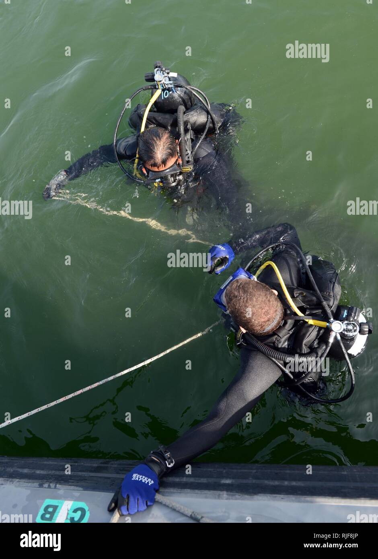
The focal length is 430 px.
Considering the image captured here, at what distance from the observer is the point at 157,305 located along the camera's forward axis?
4402mm

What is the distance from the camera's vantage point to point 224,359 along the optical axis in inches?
157

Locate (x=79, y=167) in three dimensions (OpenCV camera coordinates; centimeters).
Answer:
(-125, -128, 485)

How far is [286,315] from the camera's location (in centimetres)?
288

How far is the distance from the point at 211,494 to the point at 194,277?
227 cm

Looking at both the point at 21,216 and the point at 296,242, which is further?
the point at 21,216

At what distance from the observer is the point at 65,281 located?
4.73 metres

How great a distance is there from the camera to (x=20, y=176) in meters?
5.53

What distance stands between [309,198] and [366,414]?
7.42 feet

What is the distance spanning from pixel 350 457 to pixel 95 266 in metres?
3.11

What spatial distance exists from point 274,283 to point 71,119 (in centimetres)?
421

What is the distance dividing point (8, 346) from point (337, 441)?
3.34m

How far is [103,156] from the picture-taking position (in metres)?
4.77

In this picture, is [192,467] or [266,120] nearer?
[192,467]

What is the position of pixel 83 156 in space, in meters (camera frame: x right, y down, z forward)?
(-1.22, -1.41, 4.90)

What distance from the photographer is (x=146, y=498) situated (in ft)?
8.29

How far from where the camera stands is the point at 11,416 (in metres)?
4.15

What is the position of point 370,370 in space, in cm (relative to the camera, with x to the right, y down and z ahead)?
(157, 79, 369)

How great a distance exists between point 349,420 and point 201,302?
171 centimetres

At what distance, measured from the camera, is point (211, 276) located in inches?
172
